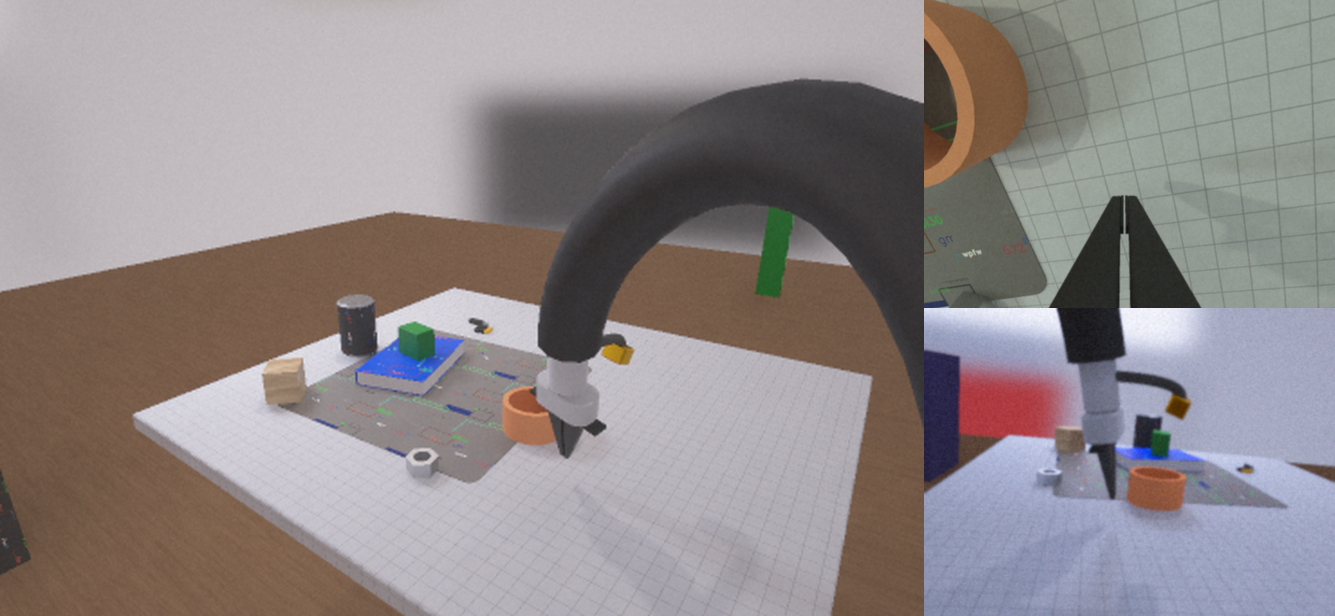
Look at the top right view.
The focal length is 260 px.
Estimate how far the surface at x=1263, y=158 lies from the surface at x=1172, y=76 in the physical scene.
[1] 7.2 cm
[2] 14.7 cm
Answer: [1] 7.2 cm
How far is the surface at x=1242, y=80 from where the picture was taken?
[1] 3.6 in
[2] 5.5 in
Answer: [2] 5.5 in
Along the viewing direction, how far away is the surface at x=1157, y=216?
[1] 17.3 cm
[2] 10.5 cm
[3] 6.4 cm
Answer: [1] 17.3 cm
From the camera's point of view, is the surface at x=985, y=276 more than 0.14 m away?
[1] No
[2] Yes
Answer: [2] Yes
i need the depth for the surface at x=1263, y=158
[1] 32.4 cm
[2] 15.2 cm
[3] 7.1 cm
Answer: [2] 15.2 cm
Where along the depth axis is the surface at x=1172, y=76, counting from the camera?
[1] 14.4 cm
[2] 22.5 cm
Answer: [1] 14.4 cm
